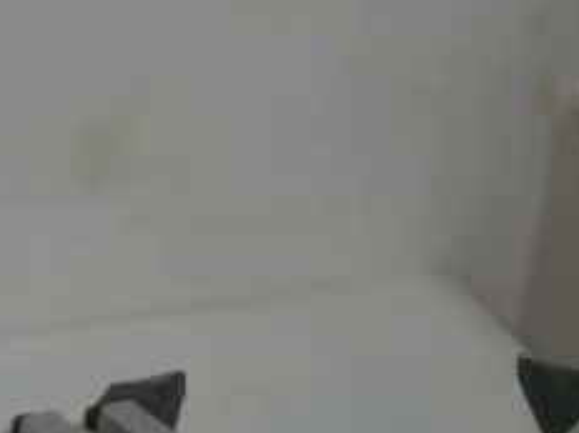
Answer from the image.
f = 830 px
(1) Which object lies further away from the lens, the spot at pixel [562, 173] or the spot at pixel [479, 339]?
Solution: the spot at pixel [562, 173]
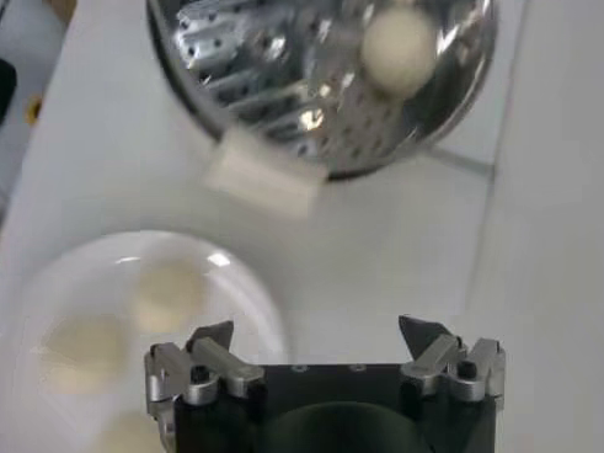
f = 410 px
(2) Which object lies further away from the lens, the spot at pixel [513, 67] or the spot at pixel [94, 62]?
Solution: the spot at pixel [513, 67]
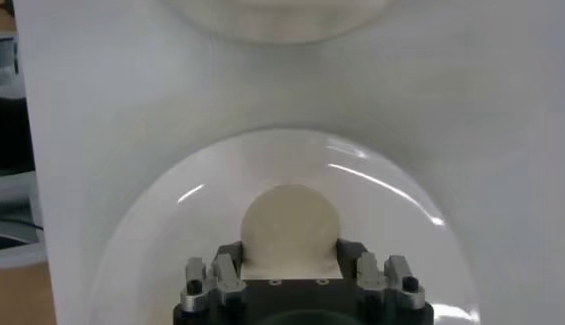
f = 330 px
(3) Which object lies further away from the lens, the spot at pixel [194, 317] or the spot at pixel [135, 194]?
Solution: the spot at pixel [135, 194]
